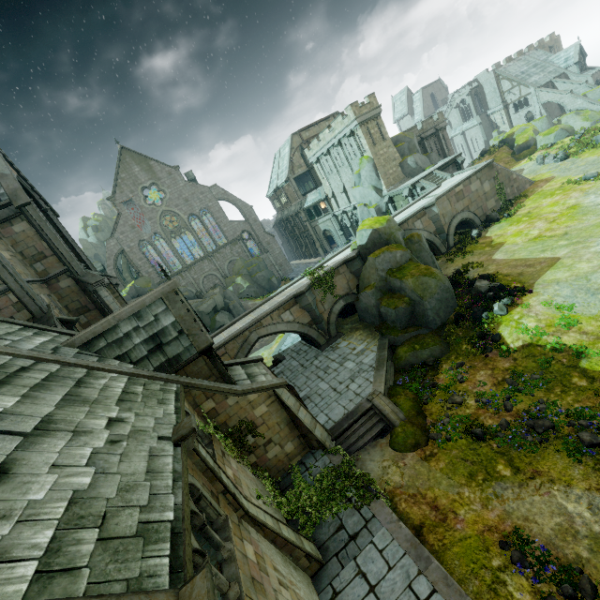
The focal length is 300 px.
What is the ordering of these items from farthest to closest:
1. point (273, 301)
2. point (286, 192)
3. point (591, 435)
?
point (286, 192), point (273, 301), point (591, 435)

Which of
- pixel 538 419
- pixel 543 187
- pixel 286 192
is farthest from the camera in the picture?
pixel 286 192

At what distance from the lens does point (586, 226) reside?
64.5ft

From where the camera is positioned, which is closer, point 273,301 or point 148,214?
point 273,301

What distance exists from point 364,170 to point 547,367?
102 ft

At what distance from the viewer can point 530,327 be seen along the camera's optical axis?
1498cm

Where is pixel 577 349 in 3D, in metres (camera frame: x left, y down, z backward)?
(-12.02, 2.13, -12.97)

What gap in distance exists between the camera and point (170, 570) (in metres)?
4.49

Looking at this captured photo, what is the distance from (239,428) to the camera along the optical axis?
1327cm

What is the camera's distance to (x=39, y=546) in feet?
14.0

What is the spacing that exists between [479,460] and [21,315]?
21.2m

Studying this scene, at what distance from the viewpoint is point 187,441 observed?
802 cm

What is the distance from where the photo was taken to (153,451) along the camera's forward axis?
23.8 ft

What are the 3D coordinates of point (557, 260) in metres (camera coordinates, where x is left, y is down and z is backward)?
(-15.48, -2.40, -18.05)

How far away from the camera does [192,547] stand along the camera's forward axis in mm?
5590

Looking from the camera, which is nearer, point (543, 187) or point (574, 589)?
point (574, 589)

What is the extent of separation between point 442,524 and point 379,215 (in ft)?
112

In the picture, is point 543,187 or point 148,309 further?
point 543,187

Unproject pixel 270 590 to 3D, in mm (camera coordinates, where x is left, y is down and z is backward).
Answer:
(713, 7005, -7242)

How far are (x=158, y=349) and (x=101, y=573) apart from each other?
31.5ft

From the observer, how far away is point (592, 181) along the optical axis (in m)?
25.0

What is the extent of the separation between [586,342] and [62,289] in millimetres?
26571

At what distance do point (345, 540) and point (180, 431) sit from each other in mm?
7070
